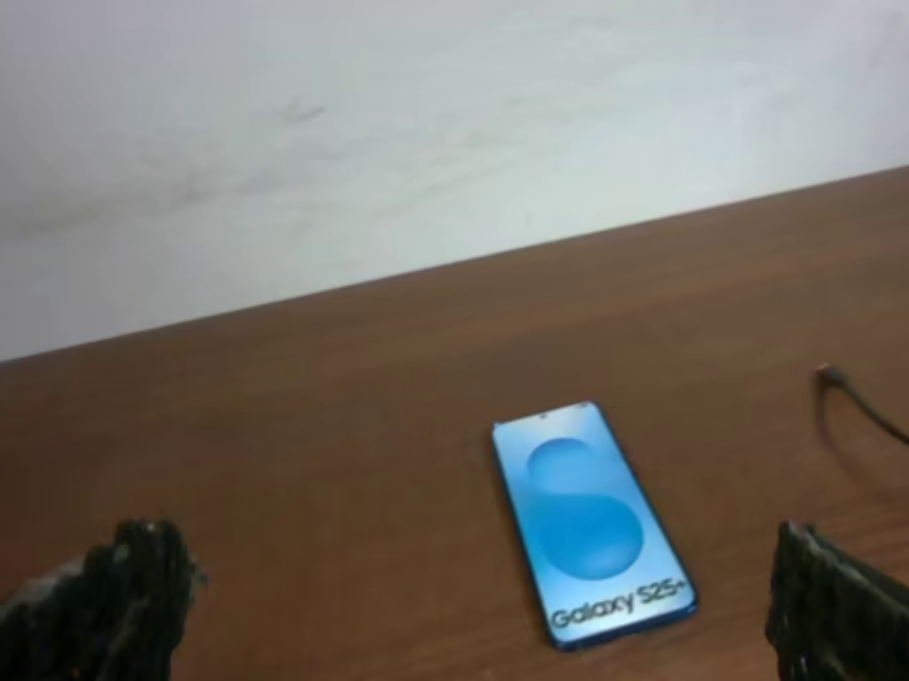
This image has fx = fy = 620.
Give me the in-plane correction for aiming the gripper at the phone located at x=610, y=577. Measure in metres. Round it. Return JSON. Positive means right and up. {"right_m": 0.06, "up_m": -0.17}
